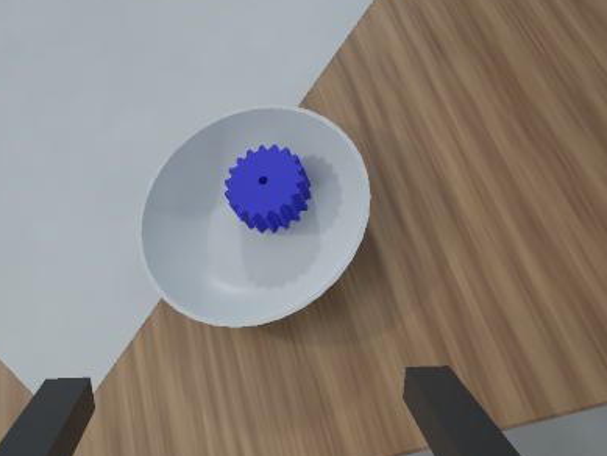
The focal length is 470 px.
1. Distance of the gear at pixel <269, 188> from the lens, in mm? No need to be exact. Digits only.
284
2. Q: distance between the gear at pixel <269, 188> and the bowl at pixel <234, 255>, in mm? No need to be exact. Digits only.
50
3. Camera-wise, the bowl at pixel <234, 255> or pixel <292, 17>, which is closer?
bowl at pixel <234, 255>
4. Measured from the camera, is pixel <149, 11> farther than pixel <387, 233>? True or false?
true
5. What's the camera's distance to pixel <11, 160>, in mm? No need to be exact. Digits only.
390
